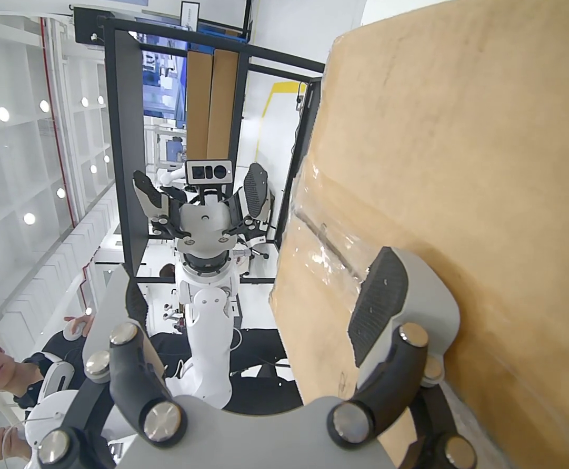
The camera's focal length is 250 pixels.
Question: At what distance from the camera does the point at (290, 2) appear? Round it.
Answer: ~244 cm

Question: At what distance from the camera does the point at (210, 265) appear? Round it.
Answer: ~33 cm

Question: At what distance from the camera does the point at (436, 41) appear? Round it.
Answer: ~10 cm

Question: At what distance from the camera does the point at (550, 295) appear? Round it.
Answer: ~7 cm

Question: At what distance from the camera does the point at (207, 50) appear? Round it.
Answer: ~66 cm

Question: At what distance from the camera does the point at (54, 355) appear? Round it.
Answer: ~93 cm

